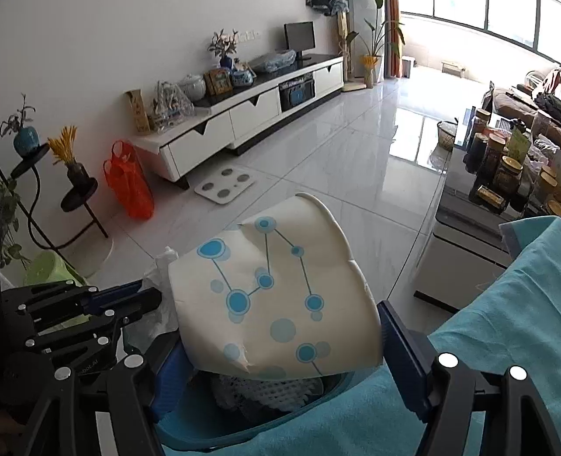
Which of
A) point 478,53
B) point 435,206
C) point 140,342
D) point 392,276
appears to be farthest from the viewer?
point 478,53

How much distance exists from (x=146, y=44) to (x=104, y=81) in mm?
346

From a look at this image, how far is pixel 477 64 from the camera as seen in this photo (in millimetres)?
2862

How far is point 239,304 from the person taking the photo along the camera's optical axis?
0.311 feet

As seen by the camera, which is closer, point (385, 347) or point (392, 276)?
point (385, 347)

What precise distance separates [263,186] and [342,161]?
526mm

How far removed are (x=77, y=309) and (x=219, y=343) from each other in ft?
0.494

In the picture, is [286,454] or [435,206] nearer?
[286,454]

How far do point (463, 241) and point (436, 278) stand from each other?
0.669ft

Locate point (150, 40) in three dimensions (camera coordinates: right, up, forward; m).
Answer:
(-0.809, 1.165, 1.220)

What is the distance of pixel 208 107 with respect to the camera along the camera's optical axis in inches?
56.86

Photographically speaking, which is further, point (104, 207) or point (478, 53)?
point (478, 53)

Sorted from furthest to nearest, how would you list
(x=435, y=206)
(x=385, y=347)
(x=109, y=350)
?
(x=435, y=206) → (x=109, y=350) → (x=385, y=347)

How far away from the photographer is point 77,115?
1.085 metres

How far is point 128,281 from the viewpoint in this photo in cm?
113.7

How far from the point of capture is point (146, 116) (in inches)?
52.81

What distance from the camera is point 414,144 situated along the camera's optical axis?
1.726 m

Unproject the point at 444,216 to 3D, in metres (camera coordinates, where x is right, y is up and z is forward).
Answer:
(0.455, 0.036, 0.647)

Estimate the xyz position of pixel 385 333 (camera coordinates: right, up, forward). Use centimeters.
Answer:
(4.0, -4.1, 9.2)

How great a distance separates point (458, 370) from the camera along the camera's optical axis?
5.7 centimetres

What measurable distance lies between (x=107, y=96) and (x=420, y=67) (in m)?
4.599

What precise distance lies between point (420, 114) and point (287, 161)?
148.3cm

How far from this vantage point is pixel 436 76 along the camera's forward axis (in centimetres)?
312.0
